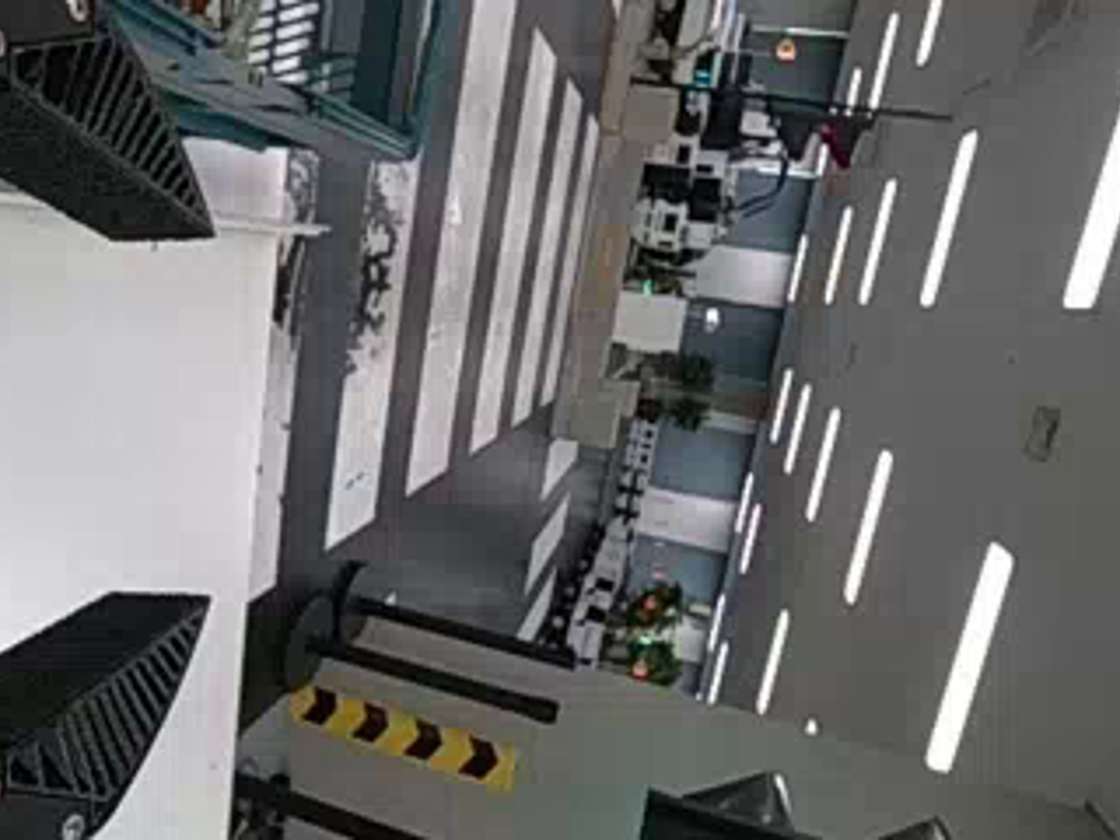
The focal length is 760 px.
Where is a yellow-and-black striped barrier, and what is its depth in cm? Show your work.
Position in the image: (386, 729)
Edges: (292, 698), (511, 771)
Size in pixels = √((511 - 292)² + (771 - 698)²) = 231 px
Physical size ≈ 77.4 cm
Distance = focal length · physical size / size in pixels = 760 · 77.4 / 231 = 254.6 cm
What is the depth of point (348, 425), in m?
2.60
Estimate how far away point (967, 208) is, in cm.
519.4
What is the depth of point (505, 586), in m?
6.11
